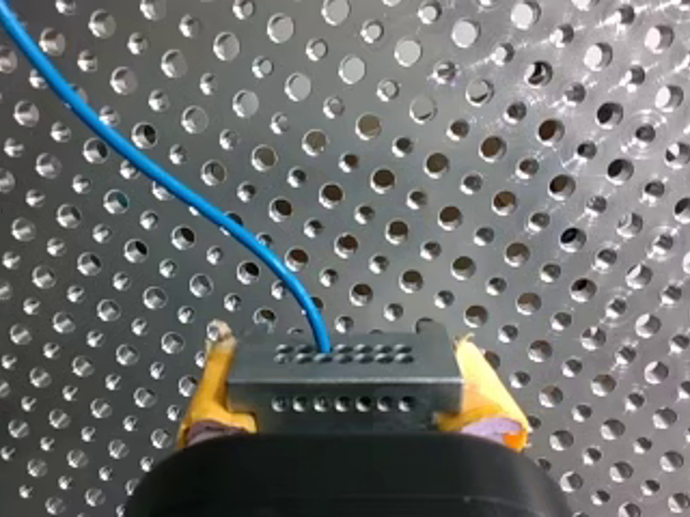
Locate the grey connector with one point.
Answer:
[348, 399]

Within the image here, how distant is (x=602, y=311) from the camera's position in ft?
0.811

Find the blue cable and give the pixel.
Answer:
(164, 184)

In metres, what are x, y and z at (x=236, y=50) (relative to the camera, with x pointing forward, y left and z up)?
(0.232, 0.039, 0.074)

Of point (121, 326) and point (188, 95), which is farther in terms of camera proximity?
point (121, 326)

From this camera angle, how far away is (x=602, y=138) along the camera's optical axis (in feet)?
0.757

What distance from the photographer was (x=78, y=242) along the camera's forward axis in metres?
0.253

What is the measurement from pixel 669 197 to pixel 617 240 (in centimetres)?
2.2

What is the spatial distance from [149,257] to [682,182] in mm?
198

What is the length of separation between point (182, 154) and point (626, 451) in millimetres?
211

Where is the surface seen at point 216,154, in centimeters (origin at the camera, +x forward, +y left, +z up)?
(24.0, 4.7, 3.9)

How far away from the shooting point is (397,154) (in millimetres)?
237

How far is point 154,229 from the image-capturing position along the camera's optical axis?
250mm

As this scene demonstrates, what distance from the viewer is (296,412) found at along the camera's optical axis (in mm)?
112

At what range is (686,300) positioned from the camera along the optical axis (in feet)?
0.801

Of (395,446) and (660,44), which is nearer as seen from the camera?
(395,446)

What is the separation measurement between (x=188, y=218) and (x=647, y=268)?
173 mm

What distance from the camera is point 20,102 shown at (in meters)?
0.240

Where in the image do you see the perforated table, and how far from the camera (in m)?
(574, 216), 0.239 m

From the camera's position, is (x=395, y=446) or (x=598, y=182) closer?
(x=395, y=446)
